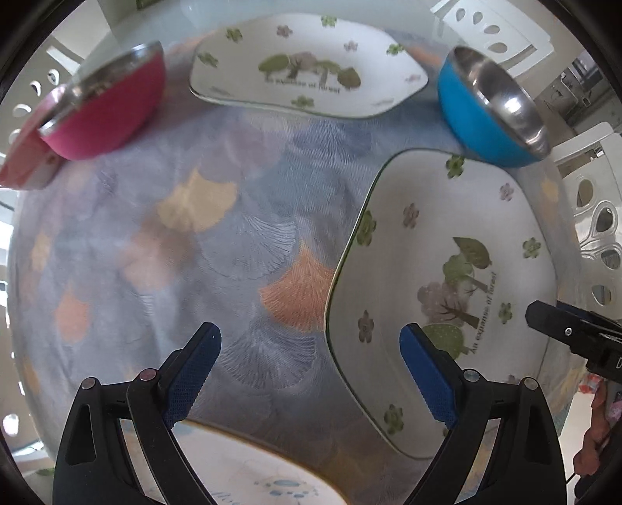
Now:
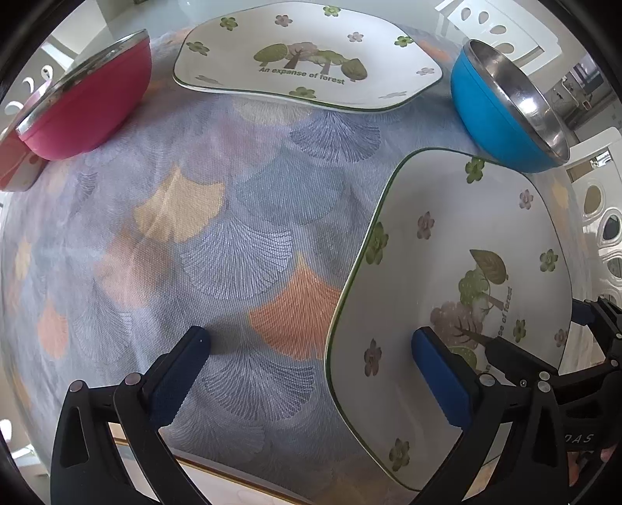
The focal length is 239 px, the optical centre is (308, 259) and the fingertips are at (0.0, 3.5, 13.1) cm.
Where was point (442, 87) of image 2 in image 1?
[429, 91]
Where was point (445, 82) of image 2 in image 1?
[433, 86]
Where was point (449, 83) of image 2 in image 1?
[436, 87]
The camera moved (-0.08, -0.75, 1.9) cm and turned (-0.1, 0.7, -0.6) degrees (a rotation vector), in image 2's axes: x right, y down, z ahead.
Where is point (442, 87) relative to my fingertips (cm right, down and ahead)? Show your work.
In image 1: (429, 91)
Lens distortion: too large to triangulate
Estimated depth ≈ 13.7 cm
Right of the camera ≈ 11.3 cm
Down from the camera ≈ -14.5 cm
Offset = (right, down, depth) - fingertips = (11.3, -14.5, 13.7) - (0.0, 3.5, 13.1) = (11.3, -18.0, 0.6) cm
Between the fingers? no
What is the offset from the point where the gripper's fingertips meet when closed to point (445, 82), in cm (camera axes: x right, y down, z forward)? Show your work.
In image 1: (433, 86)
Lens distortion: too large to triangulate
Estimated depth ≈ 13.9 cm
Right of the camera ≈ 12.0 cm
Down from the camera ≈ -15.5 cm
Offset = (right, down, depth) - fingertips = (12.0, -15.5, 13.9) - (0.0, 3.5, 13.1) = (12.0, -19.0, 0.8) cm
Between the fingers? no
